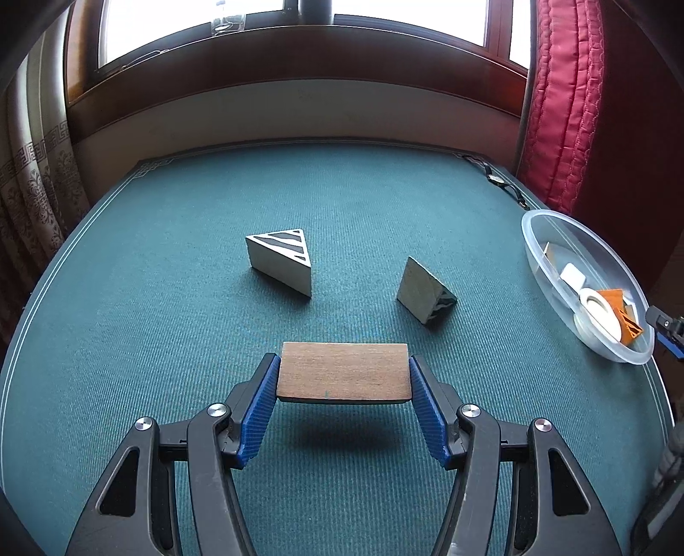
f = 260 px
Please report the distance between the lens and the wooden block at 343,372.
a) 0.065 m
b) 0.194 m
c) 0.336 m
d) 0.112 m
d) 0.112 m
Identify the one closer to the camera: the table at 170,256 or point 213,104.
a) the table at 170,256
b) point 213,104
a) the table at 170,256
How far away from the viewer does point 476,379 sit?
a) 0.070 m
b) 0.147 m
b) 0.147 m
